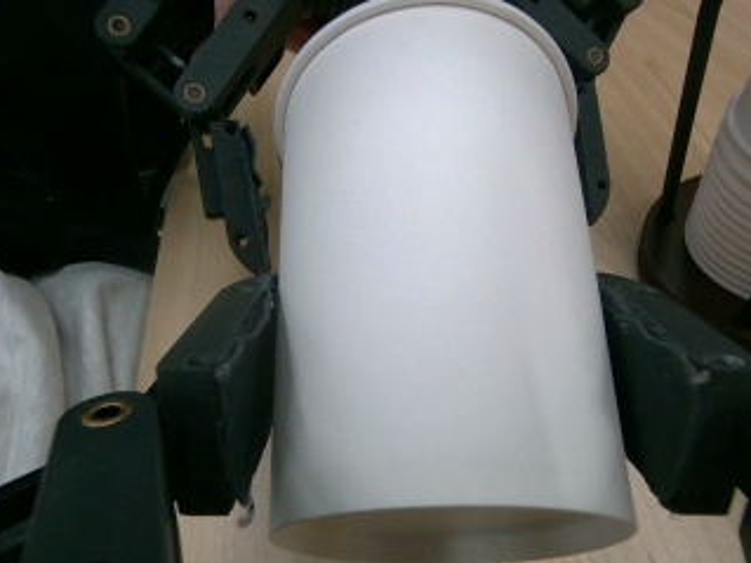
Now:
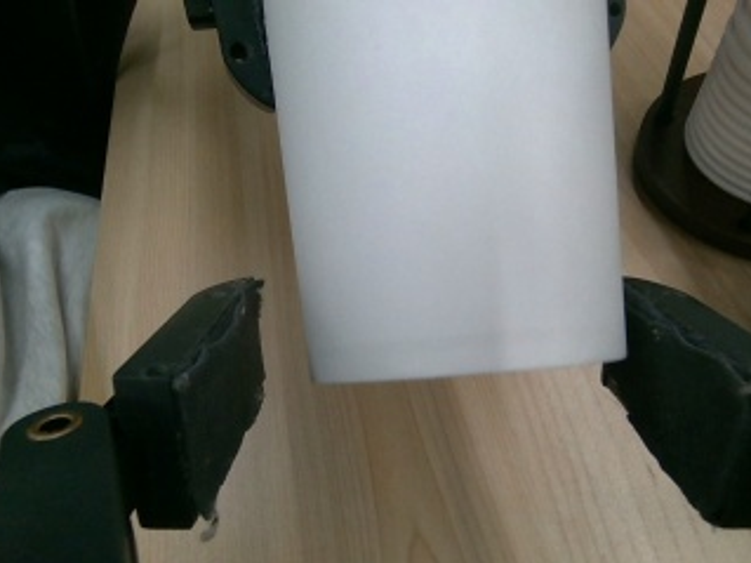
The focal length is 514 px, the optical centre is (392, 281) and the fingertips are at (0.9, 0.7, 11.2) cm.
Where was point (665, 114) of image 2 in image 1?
[666, 212]
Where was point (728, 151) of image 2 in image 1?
[722, 253]
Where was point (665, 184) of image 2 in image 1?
[666, 278]
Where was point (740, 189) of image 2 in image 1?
[736, 287]
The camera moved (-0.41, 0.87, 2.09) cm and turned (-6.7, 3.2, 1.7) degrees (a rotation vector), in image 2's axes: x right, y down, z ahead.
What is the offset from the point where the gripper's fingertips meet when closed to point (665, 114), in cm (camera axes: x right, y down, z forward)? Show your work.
Match in image 1: (666, 212)
Lens distortion: small
Without the rotation = (666, 212) rotated by (6.7, -3.2, -1.7) degrees = (633, 145)
Parallax in x = 633 - 665 = -32 px
Pixels from centre = 633 - 392 = 241 px
Depth = (focal length · move right - pixels from centre · move ahead) / parallax = (514 · (-0.41) - 241 · 2.09) / (-32) = (-210.74 - 503.69) / (-32) = -714.43 / (-32) = 22.3 cm
Right of the camera ≈ 12.0 cm
Down from the camera ≈ -7.4 cm
Offset = (right, down, depth) - fingertips = (12.0, -7.4, 22.3) - (0.9, 0.7, 11.2) = (11.1, -8.1, 11.1) cm
Would the fingertips close on that exact spot? no
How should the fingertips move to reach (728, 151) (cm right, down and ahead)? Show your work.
Match in image 1: (722, 253)
Lens distortion: small
Without the rotation = (722, 253) rotated by (6.7, -3.2, -1.7) degrees = (685, 185)
Parallax in x = 685 - 728 = -43 px
Pixels from centre = 685 - 392 = 293 px
Depth = (focal length · move right - pixels from centre · move ahead) / parallax = (514 · (-0.41) - 293 · 2.09) / (-43) = (-210.74 - 612.37) / (-43) = -823.11 / (-43) = 19.1 cm
Right of the camera ≈ 12.7 cm
Down from the camera ≈ -4.9 cm
Offset = (right, down, depth) - fingertips = (12.7, -4.9, 19.1) - (0.9, 0.7, 11.2) = (11.8, -5.6, 7.9) cm
Would the fingertips close on that exact spot? no
